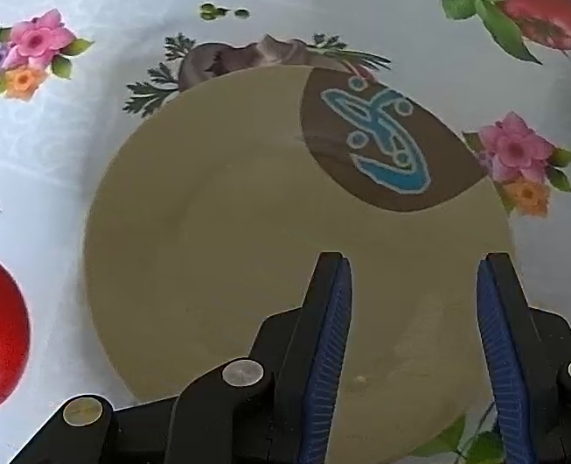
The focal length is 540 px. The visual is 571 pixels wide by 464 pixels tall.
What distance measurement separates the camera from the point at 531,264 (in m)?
0.215

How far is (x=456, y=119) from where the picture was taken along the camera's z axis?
0.242 m

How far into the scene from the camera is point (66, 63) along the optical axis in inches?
9.34

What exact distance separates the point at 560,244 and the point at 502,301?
0.148 m

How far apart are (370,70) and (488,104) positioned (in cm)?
6.2

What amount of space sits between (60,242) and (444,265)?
0.489 ft

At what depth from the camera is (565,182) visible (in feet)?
0.764

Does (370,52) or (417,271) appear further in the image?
(370,52)

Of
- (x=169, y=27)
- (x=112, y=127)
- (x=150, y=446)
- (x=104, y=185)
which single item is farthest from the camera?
(x=169, y=27)

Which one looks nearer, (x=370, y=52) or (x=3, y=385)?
(x=3, y=385)

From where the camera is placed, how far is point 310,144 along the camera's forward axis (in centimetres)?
20.2

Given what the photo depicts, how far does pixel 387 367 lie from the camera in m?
0.176

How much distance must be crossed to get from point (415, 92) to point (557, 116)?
78 mm

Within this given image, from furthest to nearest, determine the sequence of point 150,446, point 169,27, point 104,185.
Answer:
point 169,27 > point 104,185 > point 150,446

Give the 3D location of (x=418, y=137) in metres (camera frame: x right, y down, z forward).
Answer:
(0.051, -0.036, 0.199)

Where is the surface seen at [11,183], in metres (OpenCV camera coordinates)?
(-0.120, -0.015, 0.213)

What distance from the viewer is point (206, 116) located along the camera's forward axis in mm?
198

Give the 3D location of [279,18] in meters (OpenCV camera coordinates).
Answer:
(-0.006, -0.106, 0.257)

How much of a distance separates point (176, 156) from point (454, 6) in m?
0.184

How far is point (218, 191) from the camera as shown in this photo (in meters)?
0.197

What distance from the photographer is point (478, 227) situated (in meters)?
0.186

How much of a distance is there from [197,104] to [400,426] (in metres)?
0.134

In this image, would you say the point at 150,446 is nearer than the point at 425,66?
Yes
